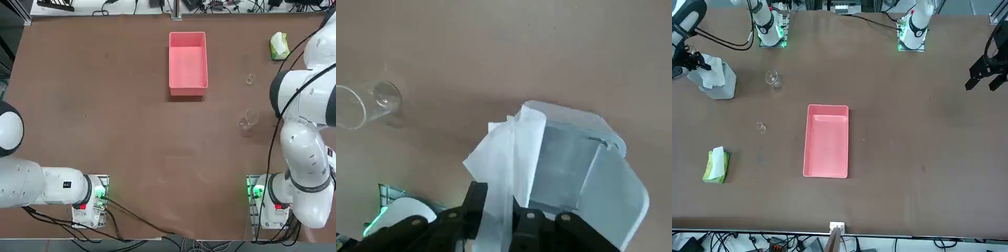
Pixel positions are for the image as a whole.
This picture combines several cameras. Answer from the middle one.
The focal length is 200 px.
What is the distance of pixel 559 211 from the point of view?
31.5 cm

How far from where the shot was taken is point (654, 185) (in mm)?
375

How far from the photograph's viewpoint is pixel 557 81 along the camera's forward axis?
34.8 cm

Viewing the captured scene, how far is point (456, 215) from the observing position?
105mm

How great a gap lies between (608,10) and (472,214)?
337mm

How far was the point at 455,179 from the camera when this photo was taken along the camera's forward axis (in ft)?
1.54

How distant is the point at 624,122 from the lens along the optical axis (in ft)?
1.14

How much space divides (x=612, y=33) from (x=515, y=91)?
17.7cm

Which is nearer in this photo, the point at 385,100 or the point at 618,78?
the point at 618,78

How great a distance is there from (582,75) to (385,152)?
0.47m

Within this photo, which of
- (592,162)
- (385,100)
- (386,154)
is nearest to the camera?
(592,162)

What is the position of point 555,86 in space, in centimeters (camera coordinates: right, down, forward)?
(8.7, -7.2, 35.1)

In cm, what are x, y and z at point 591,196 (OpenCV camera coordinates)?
(11.5, 9.2, 27.3)

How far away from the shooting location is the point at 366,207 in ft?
1.88

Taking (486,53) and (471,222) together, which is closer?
(471,222)

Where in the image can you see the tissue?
(506, 157)

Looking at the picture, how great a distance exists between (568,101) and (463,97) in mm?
197

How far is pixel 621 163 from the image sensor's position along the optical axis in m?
0.21
